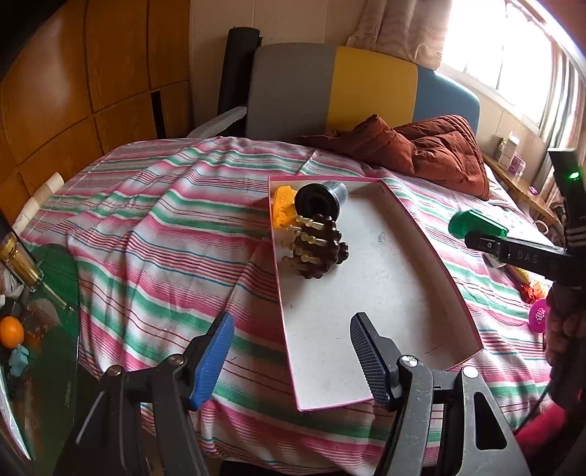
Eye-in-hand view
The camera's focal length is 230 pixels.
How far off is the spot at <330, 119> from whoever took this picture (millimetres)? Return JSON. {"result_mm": 847}
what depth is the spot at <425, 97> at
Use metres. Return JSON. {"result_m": 0.672}
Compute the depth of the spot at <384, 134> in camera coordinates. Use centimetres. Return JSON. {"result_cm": 38.7}
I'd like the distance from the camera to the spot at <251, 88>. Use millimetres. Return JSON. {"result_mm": 814}
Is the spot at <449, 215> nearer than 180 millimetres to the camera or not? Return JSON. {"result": false}
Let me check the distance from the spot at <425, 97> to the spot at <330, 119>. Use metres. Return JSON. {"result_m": 0.468}
